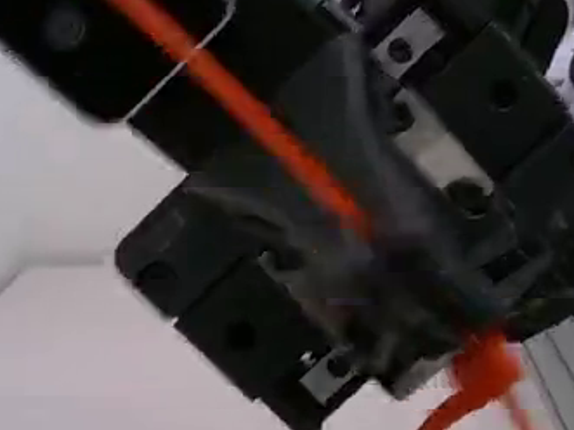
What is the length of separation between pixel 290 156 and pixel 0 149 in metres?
0.970

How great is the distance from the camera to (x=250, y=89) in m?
0.161

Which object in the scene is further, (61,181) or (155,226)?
(61,181)

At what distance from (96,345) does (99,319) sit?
6.7cm

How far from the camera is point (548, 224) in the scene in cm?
15.0

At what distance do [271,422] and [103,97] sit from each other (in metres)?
0.557

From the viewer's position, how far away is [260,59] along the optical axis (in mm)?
160

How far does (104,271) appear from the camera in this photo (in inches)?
40.23

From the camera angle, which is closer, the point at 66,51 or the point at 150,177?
the point at 66,51

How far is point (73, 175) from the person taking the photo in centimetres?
100.7

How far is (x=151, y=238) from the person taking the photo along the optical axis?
0.153 metres

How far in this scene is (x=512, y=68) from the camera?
160mm

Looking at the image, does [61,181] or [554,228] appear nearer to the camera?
[554,228]

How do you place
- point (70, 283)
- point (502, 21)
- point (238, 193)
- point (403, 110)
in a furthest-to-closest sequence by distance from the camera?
point (70, 283) > point (502, 21) > point (403, 110) > point (238, 193)

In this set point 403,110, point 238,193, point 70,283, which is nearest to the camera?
point 238,193

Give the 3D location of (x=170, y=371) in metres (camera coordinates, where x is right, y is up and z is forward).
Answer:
(-0.126, -0.173, 0.755)

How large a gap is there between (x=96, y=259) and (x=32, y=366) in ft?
0.942

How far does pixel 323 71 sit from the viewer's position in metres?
0.131

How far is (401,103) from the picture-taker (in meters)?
0.146

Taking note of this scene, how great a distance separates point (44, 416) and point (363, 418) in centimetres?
31.5

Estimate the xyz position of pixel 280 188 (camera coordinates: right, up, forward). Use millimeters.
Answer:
(-1, 4, 114)

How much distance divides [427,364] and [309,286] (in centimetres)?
3.4

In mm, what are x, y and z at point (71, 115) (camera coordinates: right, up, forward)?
(-291, 135, 974)
